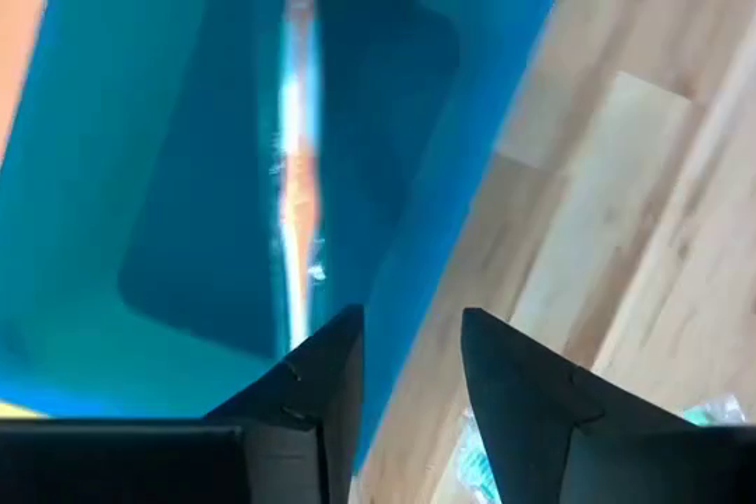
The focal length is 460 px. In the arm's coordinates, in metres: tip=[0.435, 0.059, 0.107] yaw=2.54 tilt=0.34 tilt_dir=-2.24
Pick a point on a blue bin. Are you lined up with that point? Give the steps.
Blue bin: at (119, 322)
Going straight down, the gripper lands at: (392, 298)
Error right in the picture ≈ -0.114 m
Error up in the picture ≈ -0.009 m
Picture right, in the arm's axes = (cos(yaw), sin(yaw)) = (cos(2.54), sin(2.54)) = (-0.824, 0.566)
Picture up, in the arm's axes = (-sin(yaw), cos(yaw)) = (-0.566, -0.824)
Move = error right * picture right + error up * picture up = -0.114 * (-0.824, 0.566) + (-0.009) * (-0.566, -0.824) = (0.099, -0.057) m
Goal = tip + move = (0.435, 0.059) + (0.099, -0.057) = (0.534, 0.002) m
Distance to move = sqrt(0.099^2 + (-0.057)^2) = 0.114 m
Lined up (within 0.02 m)? 0.114 >= 0.02, so no
